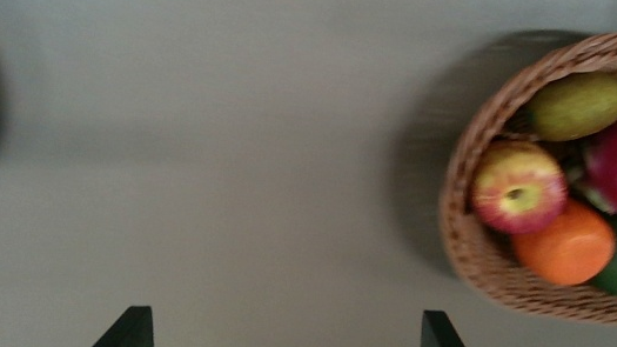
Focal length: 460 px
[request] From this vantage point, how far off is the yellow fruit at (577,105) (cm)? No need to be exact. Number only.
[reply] 32
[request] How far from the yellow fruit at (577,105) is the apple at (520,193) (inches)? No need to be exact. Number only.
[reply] 3
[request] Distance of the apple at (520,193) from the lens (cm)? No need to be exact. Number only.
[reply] 34
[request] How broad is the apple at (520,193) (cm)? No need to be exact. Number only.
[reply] 7
